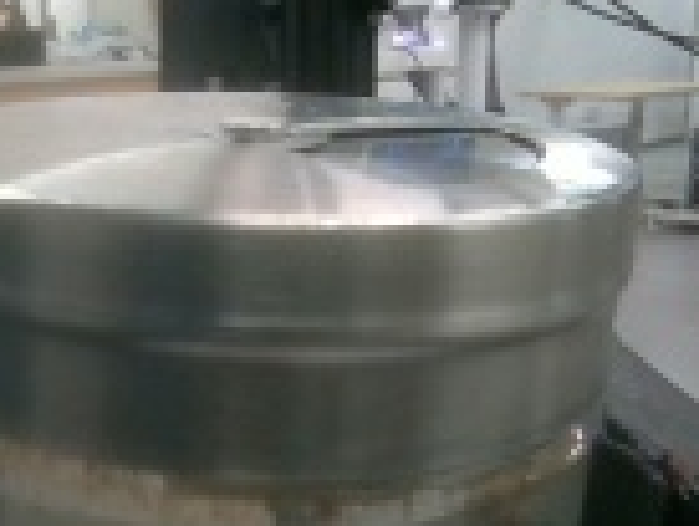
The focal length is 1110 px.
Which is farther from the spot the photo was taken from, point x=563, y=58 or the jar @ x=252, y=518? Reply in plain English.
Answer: Ranking point x=563, y=58 and the jar @ x=252, y=518 by depth, the farther comes out as point x=563, y=58.
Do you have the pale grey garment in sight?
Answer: no
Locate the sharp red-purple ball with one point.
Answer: I can't find the sharp red-purple ball in this picture.
